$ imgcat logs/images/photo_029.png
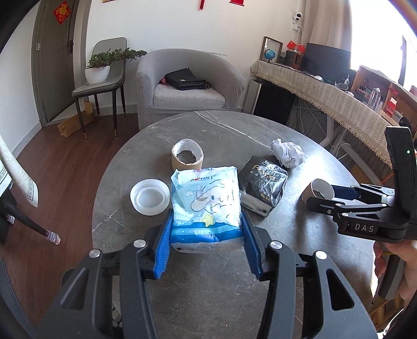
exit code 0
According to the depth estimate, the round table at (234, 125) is 13 inches from the camera.
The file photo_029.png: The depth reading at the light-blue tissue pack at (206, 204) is 4 inches.
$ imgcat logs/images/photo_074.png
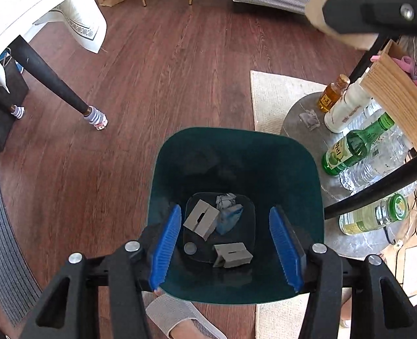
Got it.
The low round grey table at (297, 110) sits 19 inches from the camera.
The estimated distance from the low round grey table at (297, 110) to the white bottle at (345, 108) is 5 inches.
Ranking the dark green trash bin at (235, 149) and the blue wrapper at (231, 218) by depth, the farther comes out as the blue wrapper.
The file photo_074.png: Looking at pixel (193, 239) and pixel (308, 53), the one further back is pixel (308, 53).
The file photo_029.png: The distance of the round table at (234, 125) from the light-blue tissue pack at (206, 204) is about 10 inches.
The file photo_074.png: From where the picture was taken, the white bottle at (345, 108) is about 15 inches away.
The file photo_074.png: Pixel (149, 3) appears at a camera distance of 36 inches.
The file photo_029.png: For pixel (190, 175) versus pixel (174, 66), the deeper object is pixel (174, 66).
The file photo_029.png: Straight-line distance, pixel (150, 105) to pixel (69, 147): 32 inches.
